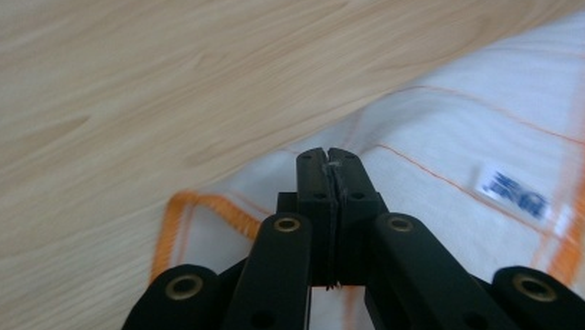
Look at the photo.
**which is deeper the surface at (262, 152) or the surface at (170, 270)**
surface at (262, 152)

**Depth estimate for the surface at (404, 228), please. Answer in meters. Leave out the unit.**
0.07

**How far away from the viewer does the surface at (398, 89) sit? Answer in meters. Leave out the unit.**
0.18

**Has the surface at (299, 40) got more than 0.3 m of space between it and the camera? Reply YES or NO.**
NO

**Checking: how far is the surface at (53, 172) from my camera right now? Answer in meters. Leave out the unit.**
0.15

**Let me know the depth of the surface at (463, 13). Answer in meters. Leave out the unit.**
0.21

